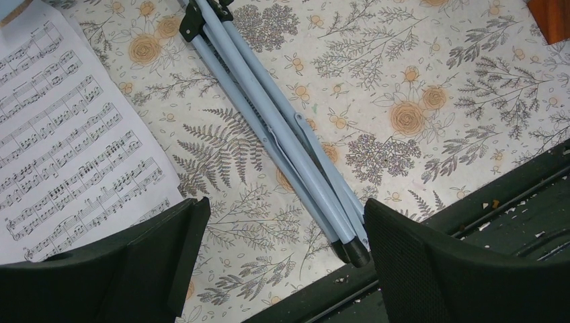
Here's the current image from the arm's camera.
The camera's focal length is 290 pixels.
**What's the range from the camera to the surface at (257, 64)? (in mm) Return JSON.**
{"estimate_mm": 321}

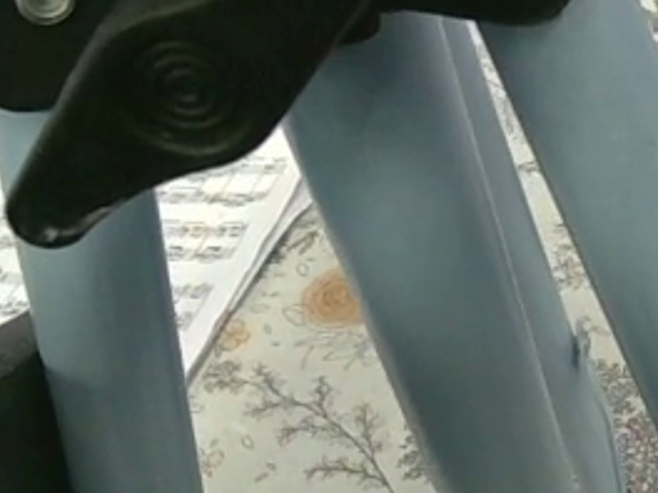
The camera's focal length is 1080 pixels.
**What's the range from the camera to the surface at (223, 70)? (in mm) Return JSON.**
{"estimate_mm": 82}

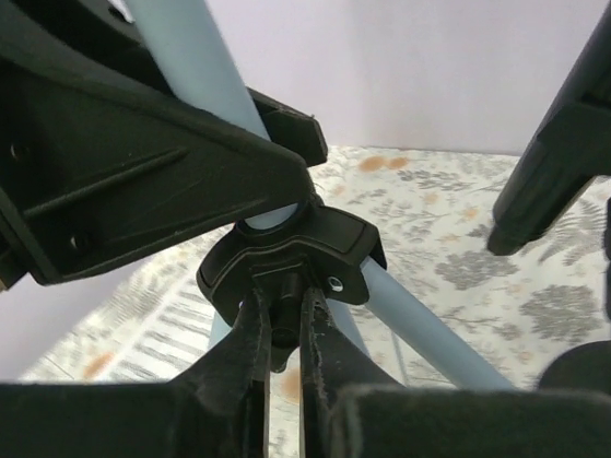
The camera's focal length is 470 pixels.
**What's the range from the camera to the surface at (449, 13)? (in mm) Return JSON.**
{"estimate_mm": 509}

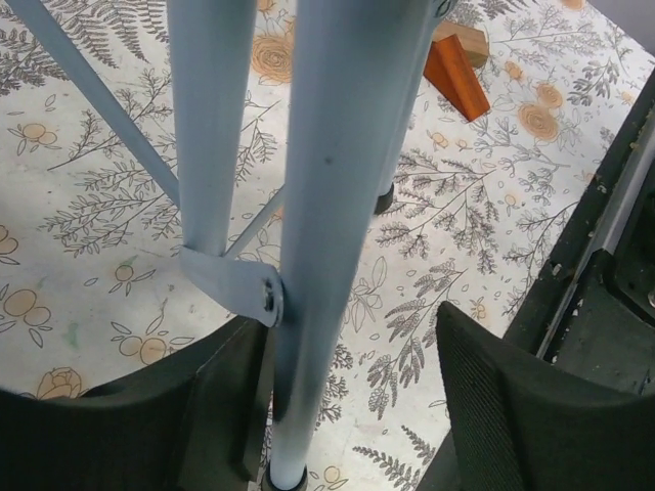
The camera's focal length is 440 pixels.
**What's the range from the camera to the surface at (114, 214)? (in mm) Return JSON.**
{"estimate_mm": 234}

